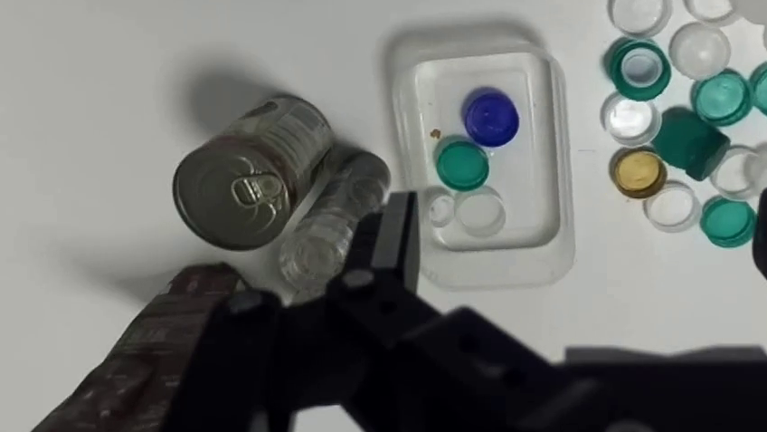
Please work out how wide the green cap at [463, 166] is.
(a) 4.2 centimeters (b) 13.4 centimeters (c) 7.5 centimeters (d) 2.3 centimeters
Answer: (a) 4.2 centimeters
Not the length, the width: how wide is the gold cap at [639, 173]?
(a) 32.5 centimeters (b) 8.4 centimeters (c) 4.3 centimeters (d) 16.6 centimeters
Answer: (c) 4.3 centimeters
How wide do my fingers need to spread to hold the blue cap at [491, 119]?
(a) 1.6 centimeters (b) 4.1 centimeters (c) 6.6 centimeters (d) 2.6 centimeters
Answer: (b) 4.1 centimeters
